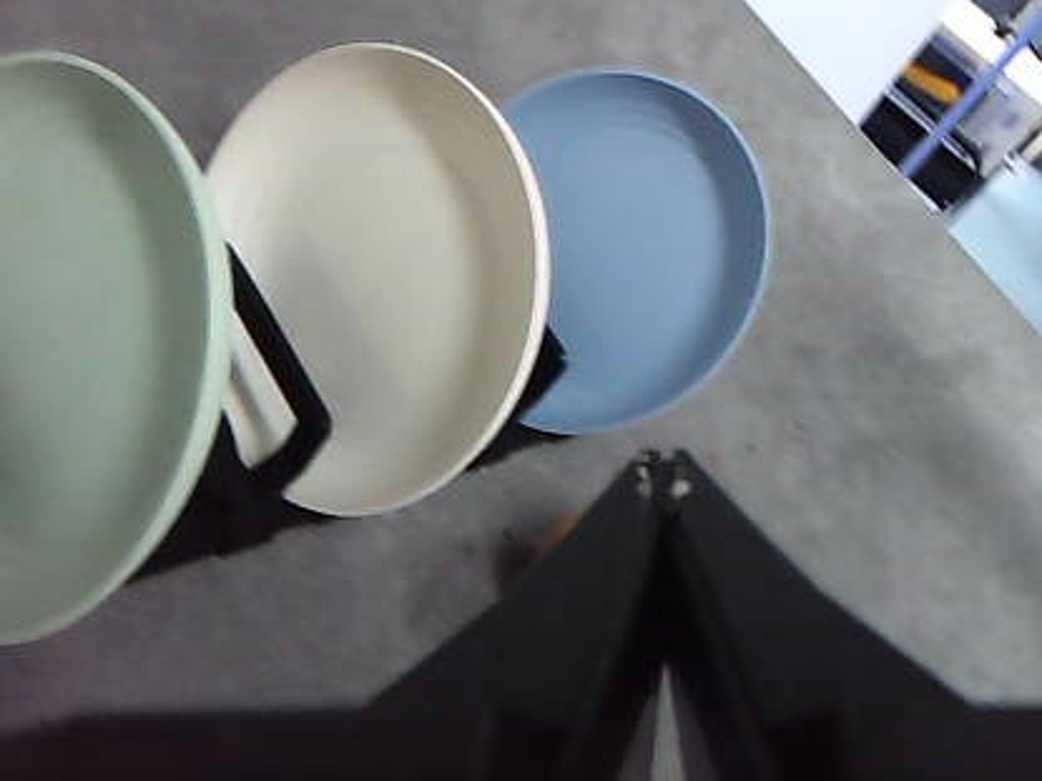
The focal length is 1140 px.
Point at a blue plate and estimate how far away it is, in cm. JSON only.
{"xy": [646, 169], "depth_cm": 62.3}
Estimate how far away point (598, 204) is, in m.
0.624
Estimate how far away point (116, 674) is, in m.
0.437
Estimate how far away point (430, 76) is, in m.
0.482
